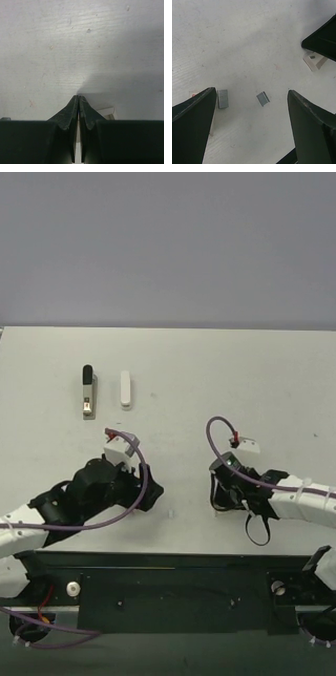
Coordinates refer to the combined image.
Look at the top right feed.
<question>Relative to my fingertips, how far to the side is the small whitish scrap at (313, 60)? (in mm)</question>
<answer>102 millimeters right</answer>
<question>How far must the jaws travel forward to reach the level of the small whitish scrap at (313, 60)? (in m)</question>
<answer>0.127 meters</answer>
